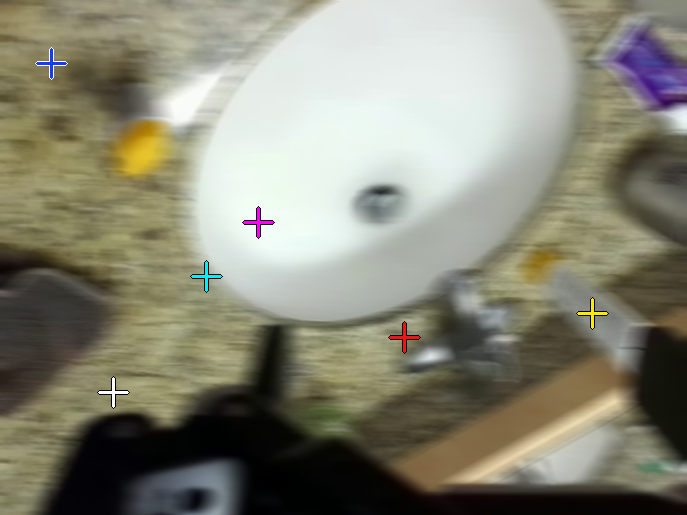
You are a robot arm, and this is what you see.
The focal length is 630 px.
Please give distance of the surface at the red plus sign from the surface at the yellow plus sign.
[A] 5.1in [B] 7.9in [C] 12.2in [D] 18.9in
B
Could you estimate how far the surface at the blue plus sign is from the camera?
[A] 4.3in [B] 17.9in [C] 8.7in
B
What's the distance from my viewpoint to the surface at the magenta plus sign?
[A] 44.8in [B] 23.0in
B
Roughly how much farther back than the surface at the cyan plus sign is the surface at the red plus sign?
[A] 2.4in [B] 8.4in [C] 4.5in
C
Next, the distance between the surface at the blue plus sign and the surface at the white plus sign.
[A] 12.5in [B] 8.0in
A
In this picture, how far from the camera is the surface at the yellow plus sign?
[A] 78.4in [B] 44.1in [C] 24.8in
C
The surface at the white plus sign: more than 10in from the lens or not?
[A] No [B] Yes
B
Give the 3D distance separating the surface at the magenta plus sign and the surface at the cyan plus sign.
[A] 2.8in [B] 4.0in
A
